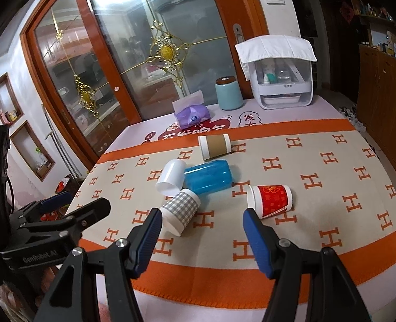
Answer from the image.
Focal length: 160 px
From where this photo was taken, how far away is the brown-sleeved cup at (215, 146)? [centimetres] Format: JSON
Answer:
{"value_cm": 43.1}
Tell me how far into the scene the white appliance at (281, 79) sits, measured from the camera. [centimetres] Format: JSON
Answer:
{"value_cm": 49.2}
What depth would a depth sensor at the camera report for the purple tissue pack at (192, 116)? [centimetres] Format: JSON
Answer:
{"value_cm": 63.2}
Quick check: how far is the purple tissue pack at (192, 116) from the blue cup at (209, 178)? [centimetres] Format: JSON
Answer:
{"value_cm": 35.7}
